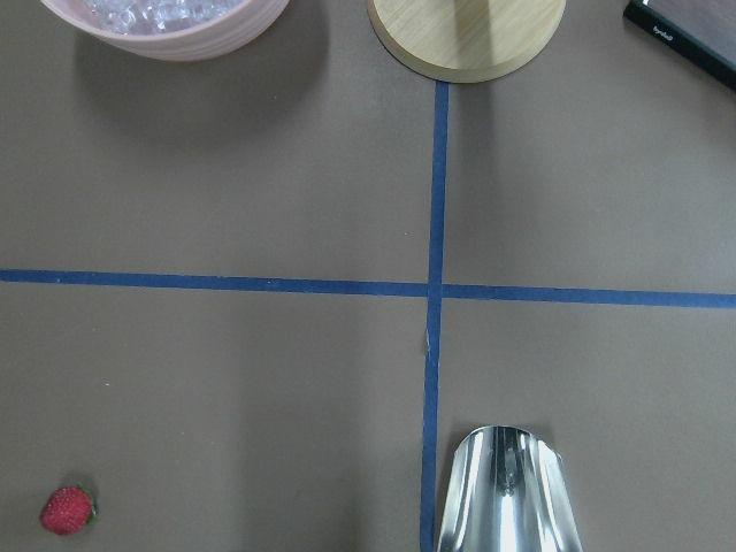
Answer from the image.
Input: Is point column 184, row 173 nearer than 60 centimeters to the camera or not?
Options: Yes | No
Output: Yes
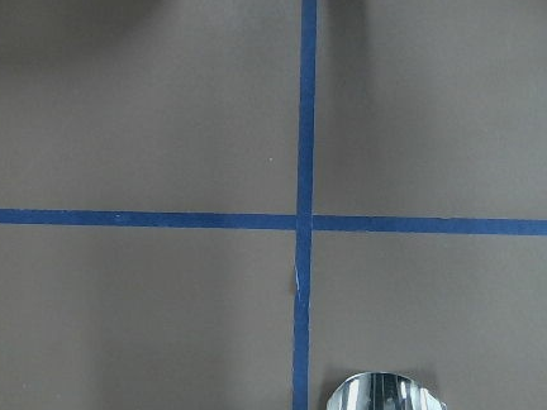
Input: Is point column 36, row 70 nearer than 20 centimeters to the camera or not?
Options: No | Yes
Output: No
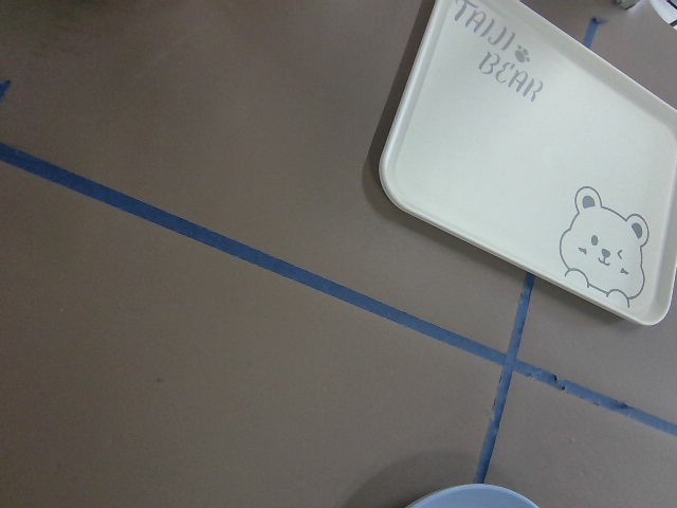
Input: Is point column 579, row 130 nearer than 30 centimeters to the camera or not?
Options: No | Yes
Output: No
